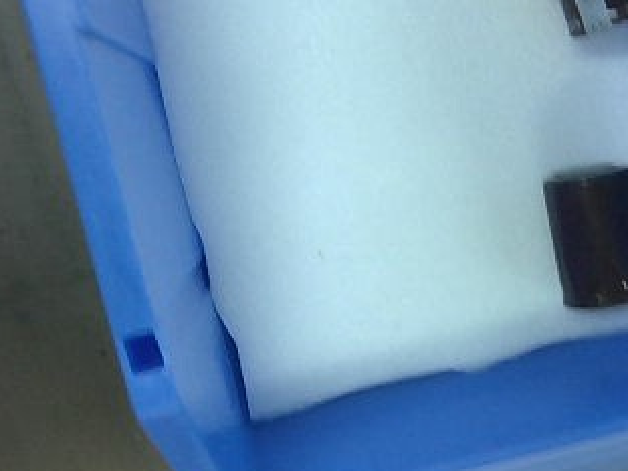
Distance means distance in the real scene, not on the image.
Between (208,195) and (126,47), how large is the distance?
7.3 cm

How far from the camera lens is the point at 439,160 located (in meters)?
0.34

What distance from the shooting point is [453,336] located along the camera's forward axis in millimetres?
358

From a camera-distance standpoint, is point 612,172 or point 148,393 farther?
point 612,172

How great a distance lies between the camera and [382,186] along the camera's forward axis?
348mm

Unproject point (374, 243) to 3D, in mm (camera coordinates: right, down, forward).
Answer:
(23, 3, 353)

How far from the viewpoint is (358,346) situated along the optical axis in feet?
1.17

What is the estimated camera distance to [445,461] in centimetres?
29.8

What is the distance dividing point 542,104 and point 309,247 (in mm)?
100

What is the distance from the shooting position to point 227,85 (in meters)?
0.33

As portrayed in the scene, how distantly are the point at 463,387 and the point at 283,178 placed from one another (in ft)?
0.33

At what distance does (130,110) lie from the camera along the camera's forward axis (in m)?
0.27

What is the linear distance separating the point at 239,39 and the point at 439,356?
0.14 meters

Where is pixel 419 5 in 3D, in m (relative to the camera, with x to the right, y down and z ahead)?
(0.037, -0.082, 0.331)

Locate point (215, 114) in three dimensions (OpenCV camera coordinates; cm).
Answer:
(-3.5, -4.3, 33.4)

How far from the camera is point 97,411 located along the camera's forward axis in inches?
14.36

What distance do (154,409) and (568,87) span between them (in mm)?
189

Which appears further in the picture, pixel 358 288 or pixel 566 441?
pixel 358 288

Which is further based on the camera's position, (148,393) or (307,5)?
(307,5)

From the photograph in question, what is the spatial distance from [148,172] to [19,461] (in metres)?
0.15

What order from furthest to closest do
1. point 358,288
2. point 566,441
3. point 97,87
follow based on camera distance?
point 358,288
point 566,441
point 97,87

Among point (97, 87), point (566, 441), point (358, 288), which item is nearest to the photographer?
point (97, 87)

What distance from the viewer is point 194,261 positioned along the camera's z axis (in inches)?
12.62
